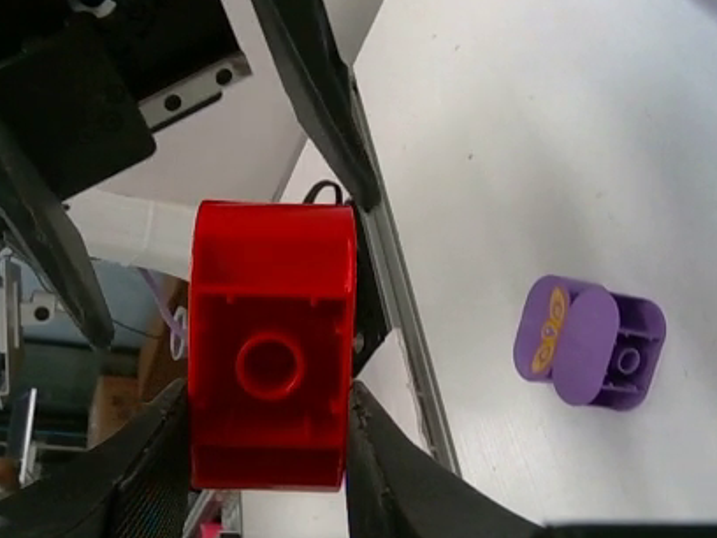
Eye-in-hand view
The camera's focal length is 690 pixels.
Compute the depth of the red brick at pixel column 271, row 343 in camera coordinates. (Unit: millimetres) 134
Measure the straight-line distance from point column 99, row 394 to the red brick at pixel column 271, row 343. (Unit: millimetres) 4942
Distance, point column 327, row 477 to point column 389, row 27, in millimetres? 706
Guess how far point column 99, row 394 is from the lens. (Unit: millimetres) 4653
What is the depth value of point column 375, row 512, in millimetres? 85
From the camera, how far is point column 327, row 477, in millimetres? 137
